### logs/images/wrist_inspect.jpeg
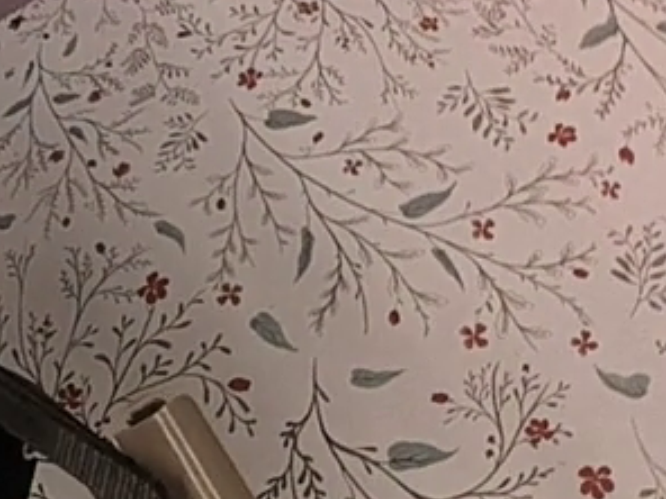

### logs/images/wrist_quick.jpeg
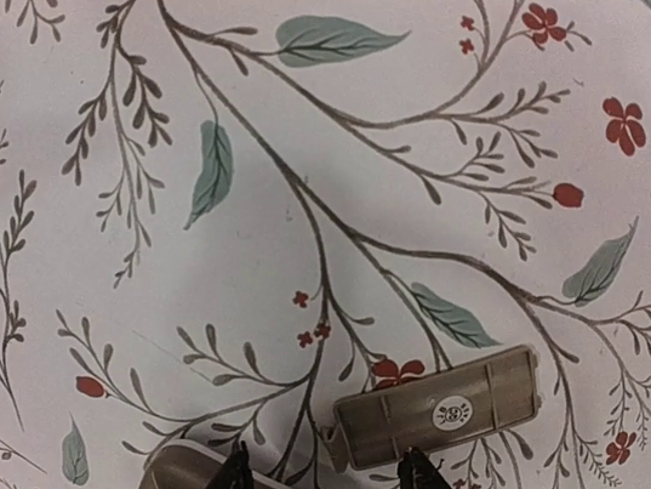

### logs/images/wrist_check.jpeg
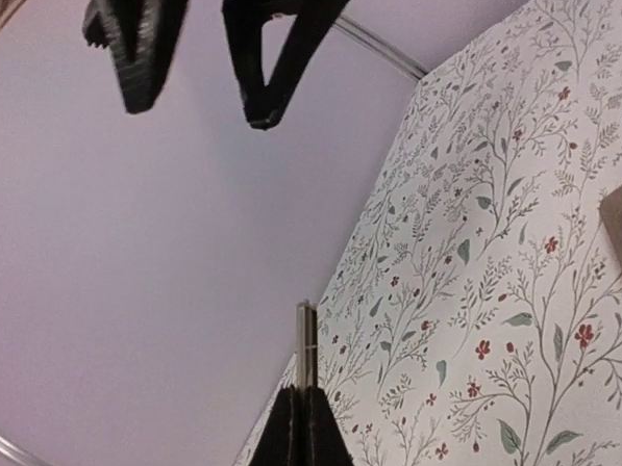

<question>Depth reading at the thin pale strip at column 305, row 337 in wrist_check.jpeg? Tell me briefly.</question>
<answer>Somewhere near 3.9 inches.</answer>
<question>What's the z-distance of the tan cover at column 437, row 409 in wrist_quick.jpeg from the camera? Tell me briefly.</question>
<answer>Maybe 4.0 inches.</answer>
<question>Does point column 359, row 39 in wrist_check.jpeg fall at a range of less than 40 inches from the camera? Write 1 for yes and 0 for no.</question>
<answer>1</answer>
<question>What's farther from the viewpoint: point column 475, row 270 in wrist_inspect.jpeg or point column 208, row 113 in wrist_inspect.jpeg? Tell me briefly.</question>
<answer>Looks like point column 208, row 113 in wrist_inspect.jpeg.</answer>
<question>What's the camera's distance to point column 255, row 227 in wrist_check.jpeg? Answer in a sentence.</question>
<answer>It's 26.2 inches away.</answer>
